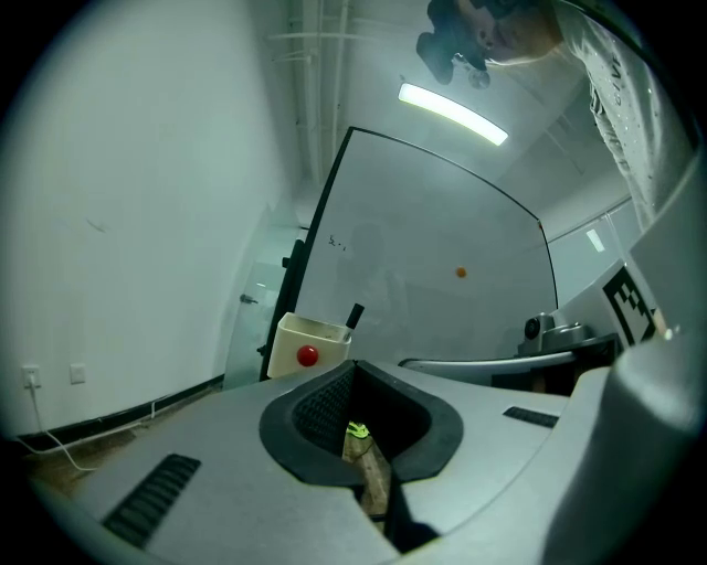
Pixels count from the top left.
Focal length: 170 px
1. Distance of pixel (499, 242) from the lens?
It's roughly 21.7 inches from the lens.
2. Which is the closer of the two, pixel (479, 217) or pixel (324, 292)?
Looks like pixel (324, 292).
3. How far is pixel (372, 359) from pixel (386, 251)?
Around 11.0 inches.
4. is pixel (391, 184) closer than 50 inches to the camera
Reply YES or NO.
YES
